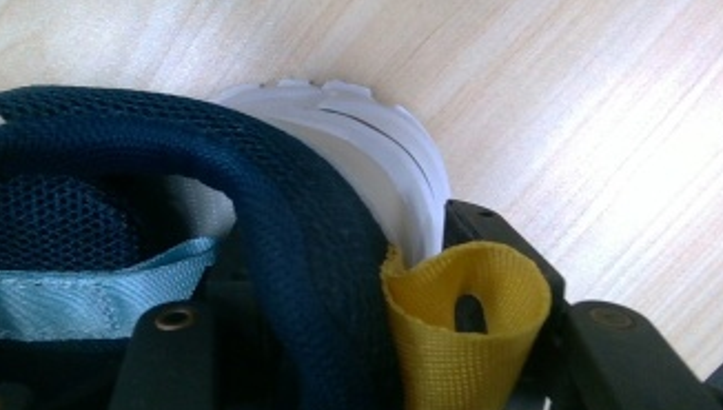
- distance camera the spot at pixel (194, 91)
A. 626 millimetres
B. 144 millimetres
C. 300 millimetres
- B. 144 millimetres
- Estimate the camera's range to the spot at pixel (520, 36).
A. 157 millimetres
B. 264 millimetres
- A. 157 millimetres
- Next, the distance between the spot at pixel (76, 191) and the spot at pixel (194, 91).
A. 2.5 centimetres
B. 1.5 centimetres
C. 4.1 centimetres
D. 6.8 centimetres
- D. 6.8 centimetres
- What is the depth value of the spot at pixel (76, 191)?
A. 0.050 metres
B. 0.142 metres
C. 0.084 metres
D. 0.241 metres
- C. 0.084 metres
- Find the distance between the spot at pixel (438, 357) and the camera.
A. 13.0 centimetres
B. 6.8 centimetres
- B. 6.8 centimetres
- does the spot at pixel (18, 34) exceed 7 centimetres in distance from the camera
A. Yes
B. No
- A. Yes
